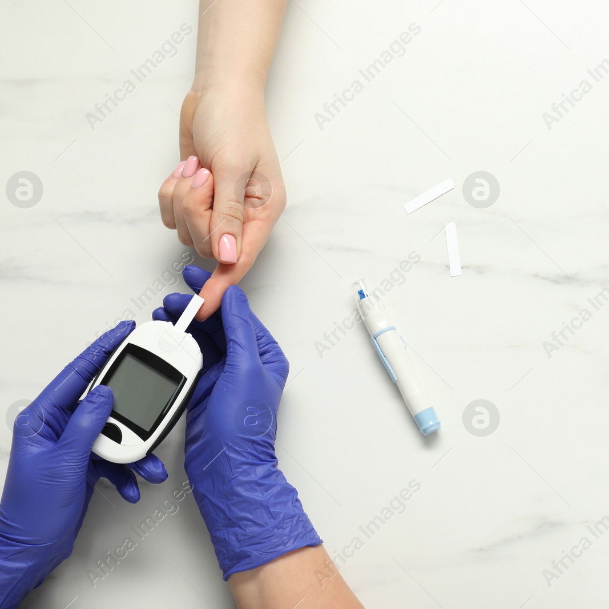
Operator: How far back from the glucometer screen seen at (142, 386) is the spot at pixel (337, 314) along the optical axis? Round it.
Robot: 6 centimetres
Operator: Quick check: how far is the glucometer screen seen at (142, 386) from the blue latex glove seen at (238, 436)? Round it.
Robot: 7 centimetres
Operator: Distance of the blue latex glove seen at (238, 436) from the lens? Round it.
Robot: 42 centimetres
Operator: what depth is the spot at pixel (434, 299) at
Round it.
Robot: 46 centimetres
